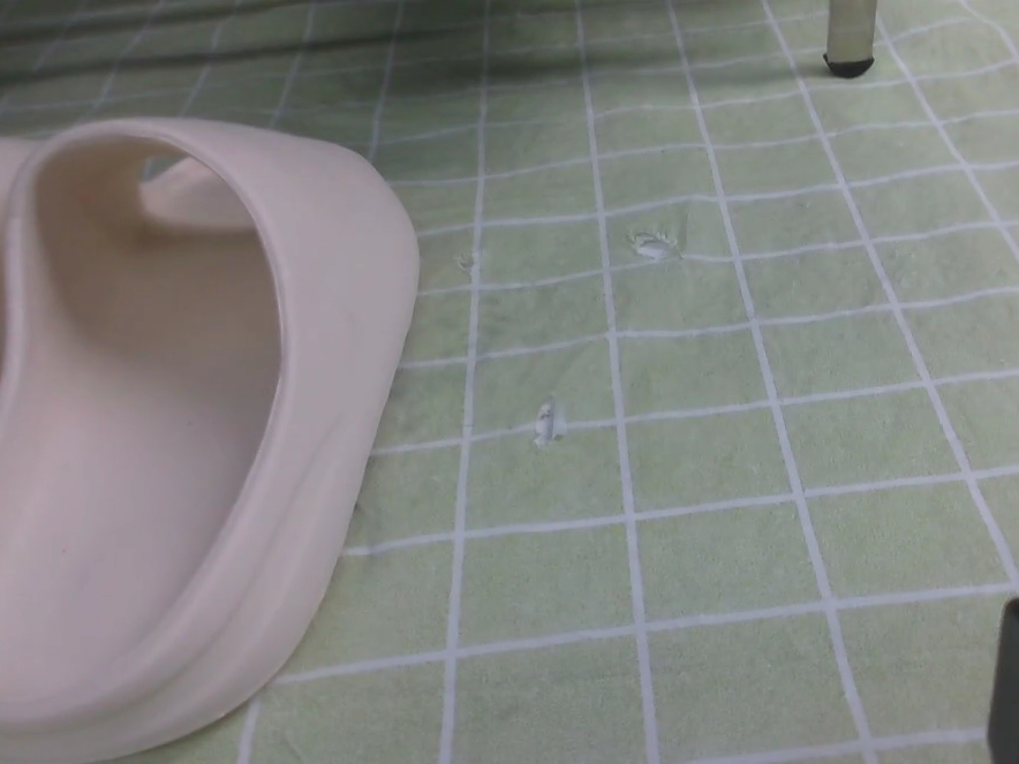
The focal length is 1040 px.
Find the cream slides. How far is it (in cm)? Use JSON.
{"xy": [150, 428], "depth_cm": 31.6}
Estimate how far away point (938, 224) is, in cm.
39.2
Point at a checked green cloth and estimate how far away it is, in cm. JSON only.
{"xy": [817, 405], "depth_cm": 32.8}
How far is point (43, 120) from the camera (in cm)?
52.0
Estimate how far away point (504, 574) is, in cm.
29.0
